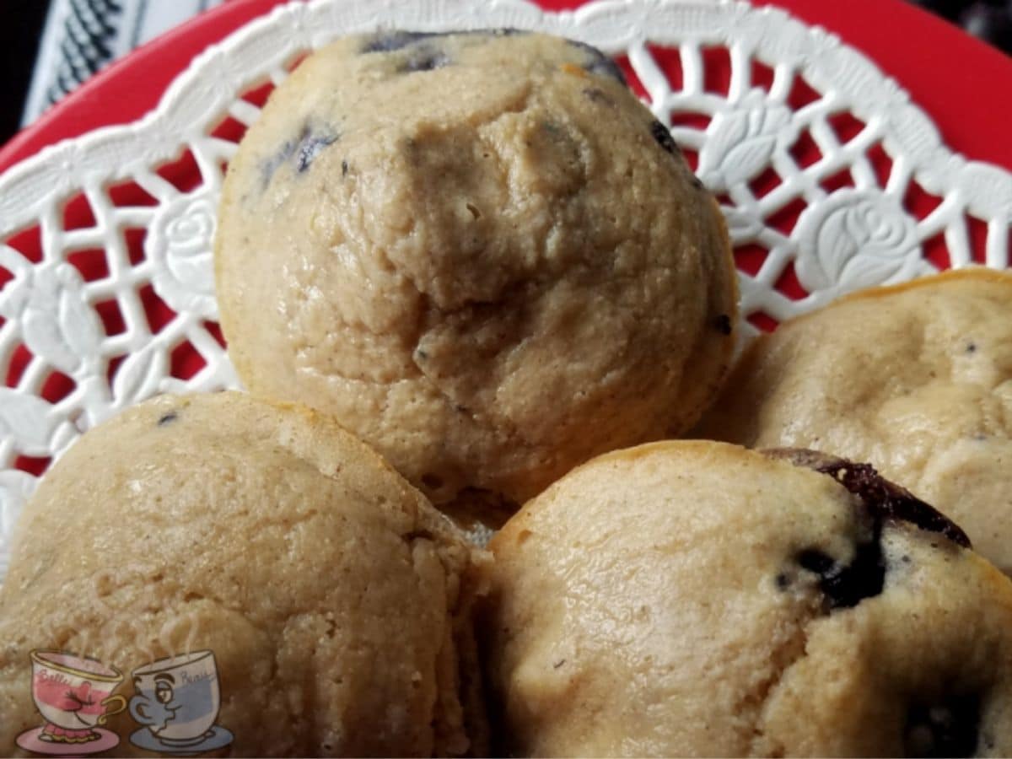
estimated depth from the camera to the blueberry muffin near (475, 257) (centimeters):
19
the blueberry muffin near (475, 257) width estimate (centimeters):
7
